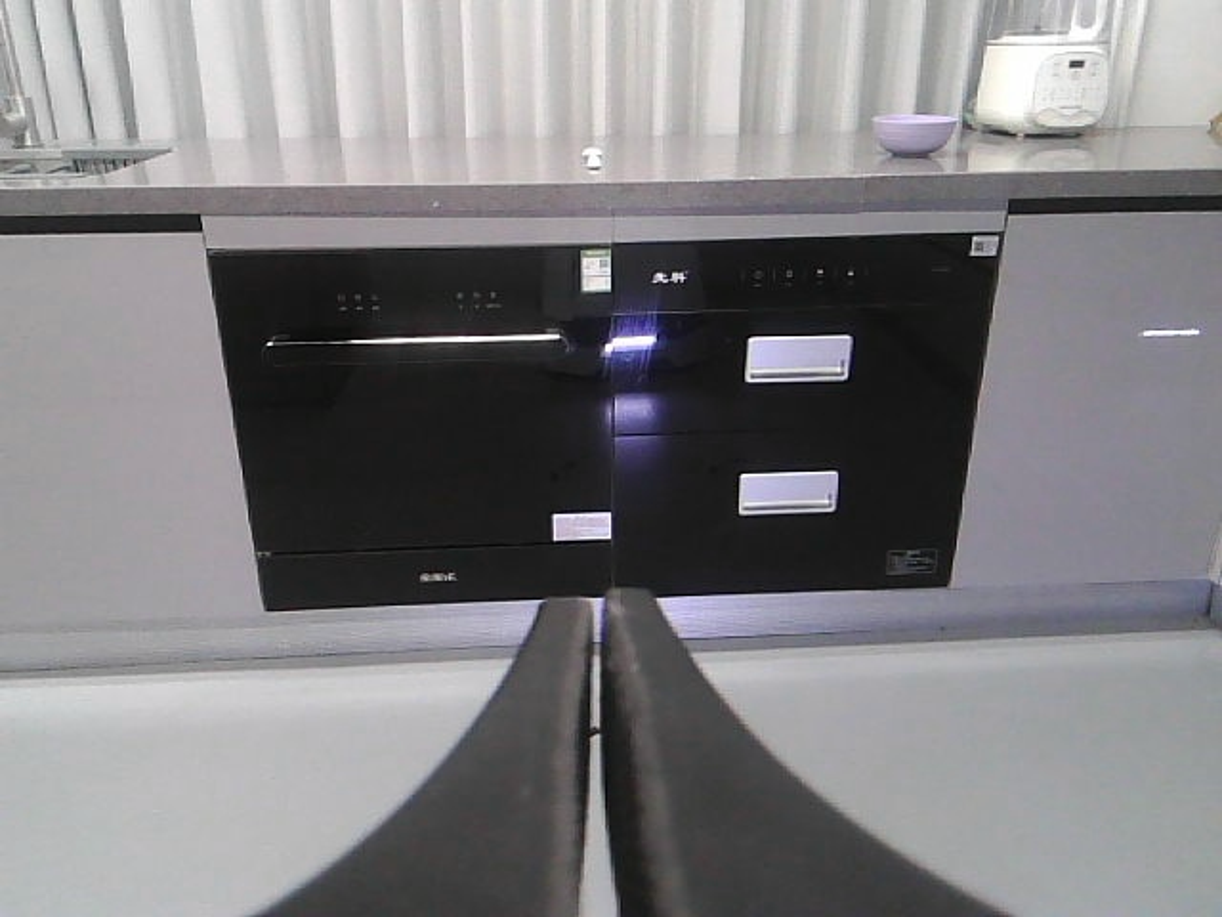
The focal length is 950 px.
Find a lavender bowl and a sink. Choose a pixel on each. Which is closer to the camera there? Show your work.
Lavender bowl: at (917, 130), depth ≈ 149.2 cm
Sink: at (67, 157), depth ≈ 176.7 cm
Compare the depths: 149.2 < 176.7
Closer to the camera: lavender bowl
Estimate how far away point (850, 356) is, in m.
1.48
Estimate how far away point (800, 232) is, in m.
1.40
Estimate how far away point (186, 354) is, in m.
1.40
